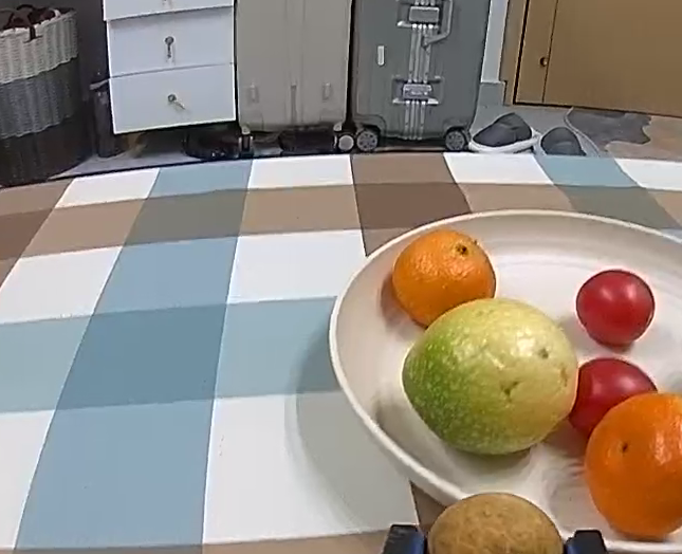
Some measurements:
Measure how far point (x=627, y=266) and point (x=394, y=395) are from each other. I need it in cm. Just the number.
14.5

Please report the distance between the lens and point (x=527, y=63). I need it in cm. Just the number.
245.5

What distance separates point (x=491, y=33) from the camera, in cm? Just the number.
237.9

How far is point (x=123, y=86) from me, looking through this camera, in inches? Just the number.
69.9

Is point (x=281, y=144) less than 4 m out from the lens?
Yes.

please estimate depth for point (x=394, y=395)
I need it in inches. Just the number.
8.8

